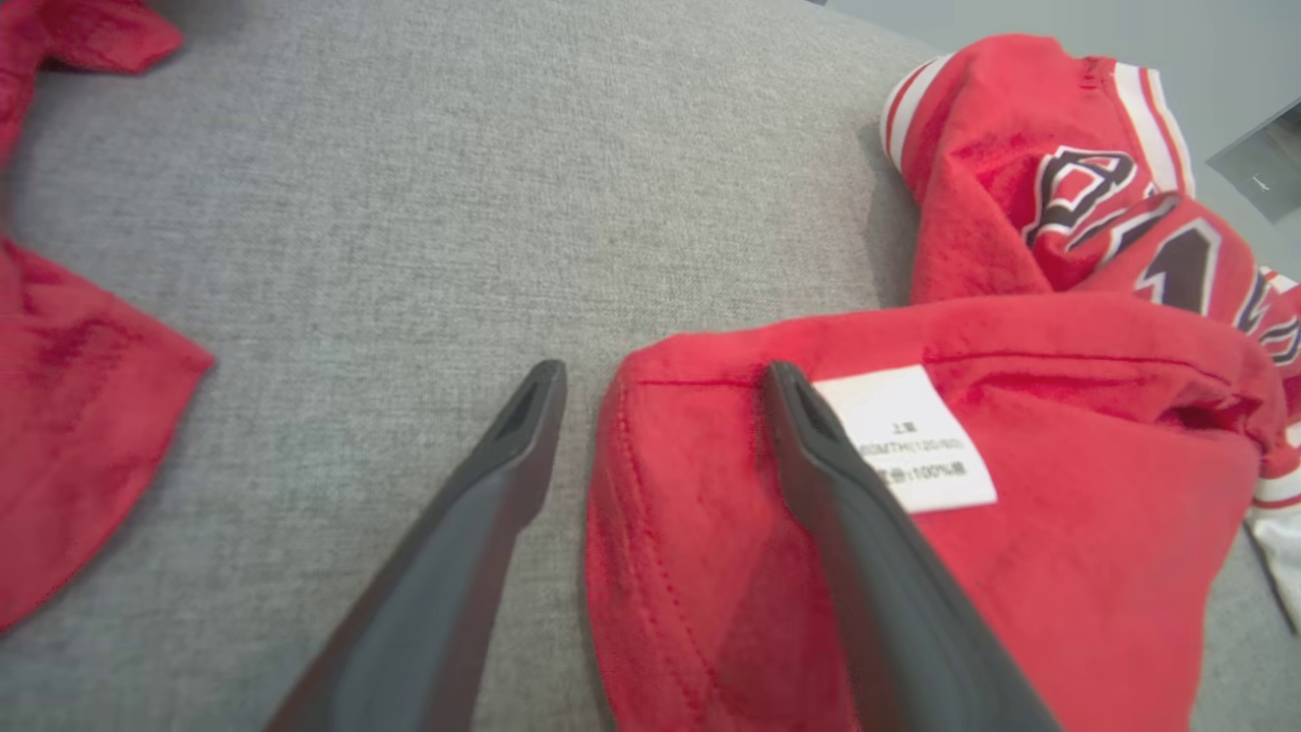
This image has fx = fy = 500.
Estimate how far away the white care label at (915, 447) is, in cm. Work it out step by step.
Physical size: about 3.1 cm
Edges: (866, 374), (956, 507)
Size in the image = sqrt((956 - 866)^2 + (507 - 374)^2) = 161 px
Distance from the camera = focal length * physical size / size in the image = 500 * 3.1 / 161 = 9.6 cm
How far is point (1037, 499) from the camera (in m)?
0.091
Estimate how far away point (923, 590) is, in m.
0.061
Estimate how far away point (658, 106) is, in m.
0.165
